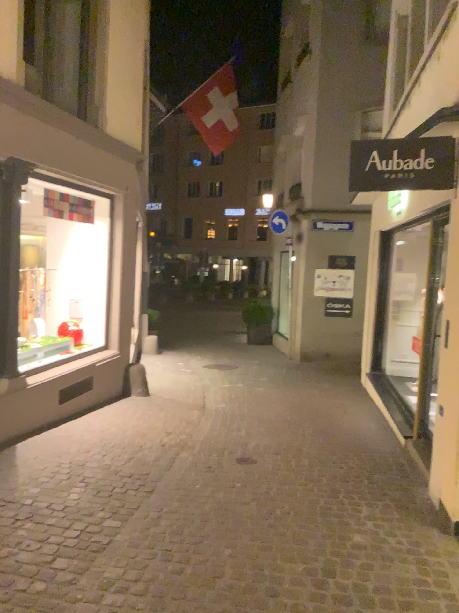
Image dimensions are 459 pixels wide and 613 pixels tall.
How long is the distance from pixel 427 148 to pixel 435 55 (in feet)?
4.22

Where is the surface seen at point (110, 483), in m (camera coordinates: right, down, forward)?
(-0.91, 1.40, 3.92)

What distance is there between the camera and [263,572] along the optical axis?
2779mm

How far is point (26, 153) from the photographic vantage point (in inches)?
178

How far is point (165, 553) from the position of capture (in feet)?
9.67

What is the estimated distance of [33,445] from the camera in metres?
4.67

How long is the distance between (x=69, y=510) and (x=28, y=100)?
3.40m

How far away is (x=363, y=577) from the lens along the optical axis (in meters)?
2.76

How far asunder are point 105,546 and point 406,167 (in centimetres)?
317

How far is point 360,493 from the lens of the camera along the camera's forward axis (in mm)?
3900

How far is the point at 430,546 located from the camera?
3125 millimetres

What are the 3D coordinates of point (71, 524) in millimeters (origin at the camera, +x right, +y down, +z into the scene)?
(-989, 1415, 3229)

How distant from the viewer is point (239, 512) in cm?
352

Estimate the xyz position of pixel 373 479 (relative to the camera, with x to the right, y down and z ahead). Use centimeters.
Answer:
(118, 146, 419)

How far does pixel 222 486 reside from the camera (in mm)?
3996
